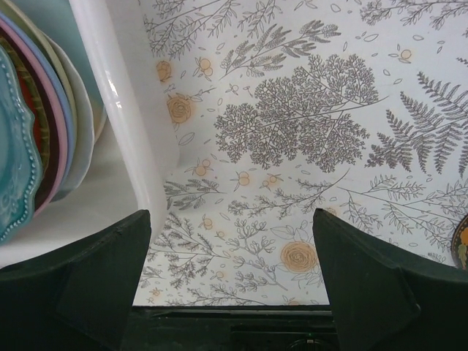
* **sideways alignment to the teal scalloped plate @ [20, 159]:** left: 15 centimeters
* **left or right from the gripper to the pink plate @ [25, 49]:** left
* **the teal scalloped plate @ [20, 159] forward offset from the fingertips along the gripper's axis:** 6 centimeters
* **the pink plate @ [25, 49] approach depth from the gripper tips:** 12 centimeters
